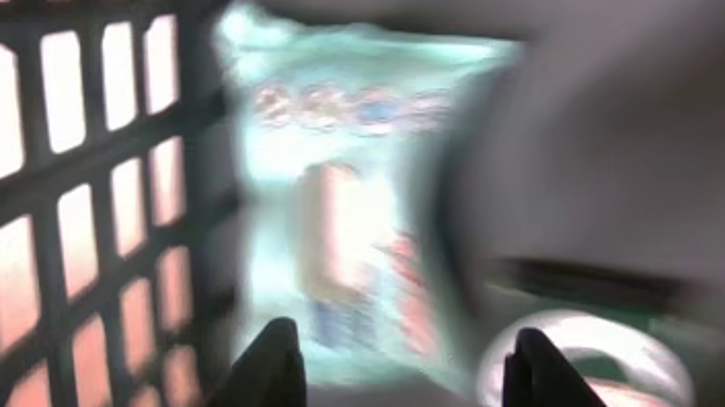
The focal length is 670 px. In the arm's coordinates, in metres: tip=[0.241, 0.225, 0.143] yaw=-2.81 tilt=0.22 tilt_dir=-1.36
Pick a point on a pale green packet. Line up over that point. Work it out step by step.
Pale green packet: pixel (350, 95)
Where the gripper would land: (409, 165)
Error right in the picture ≈ -0.016 m
Error up in the picture ≈ 0.020 m
Picture right, in the arm's axes = (cos(yaw), sin(yaw)) = (cos(-2.81), sin(-2.81)) = (-0.946, -0.326)
Picture up, in the arm's axes = (-sin(yaw), cos(yaw)) = (0.326, -0.946)
Move = error right × picture right + error up × picture up = -0.016 × (-0.946, -0.326) + 0.020 × (0.326, -0.946) = (0.022, -0.014) m
Target = tip + move = (0.241, 0.225) + (0.022, -0.014) = (0.263, 0.211) m
Length of the move = √(0.022² + (-0.014)²) = 0.026 m
Already lined up (within 0.02 m)? 0.026 ≥ 0.02, so no
